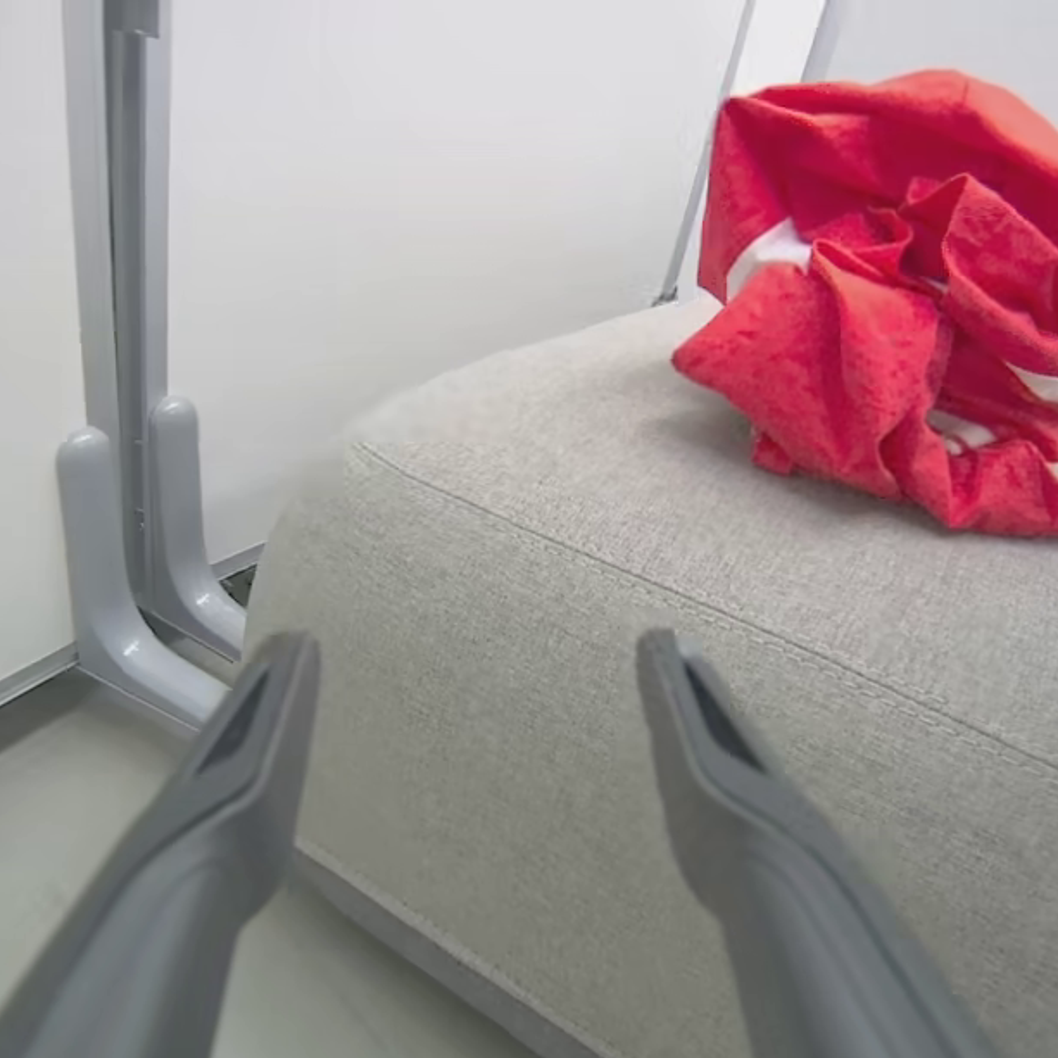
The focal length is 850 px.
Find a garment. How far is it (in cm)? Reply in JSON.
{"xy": [919, 256], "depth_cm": 33.0}
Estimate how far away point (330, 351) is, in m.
0.746
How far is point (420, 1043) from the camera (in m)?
0.494
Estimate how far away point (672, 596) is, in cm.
31.6
